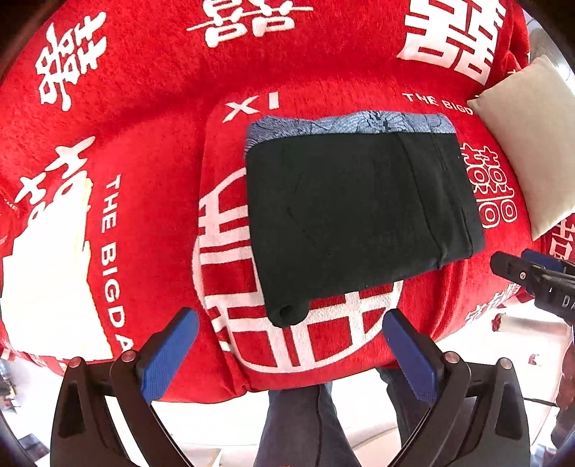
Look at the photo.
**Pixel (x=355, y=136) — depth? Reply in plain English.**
Maybe 0.213m.

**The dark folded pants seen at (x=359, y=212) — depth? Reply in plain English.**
Maybe 0.201m.

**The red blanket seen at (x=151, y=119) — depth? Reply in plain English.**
Maybe 0.319m.

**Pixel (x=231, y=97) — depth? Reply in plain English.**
Maybe 0.337m.

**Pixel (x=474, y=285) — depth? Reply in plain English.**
Maybe 0.260m.

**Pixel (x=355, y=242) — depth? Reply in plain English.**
Maybe 0.196m.

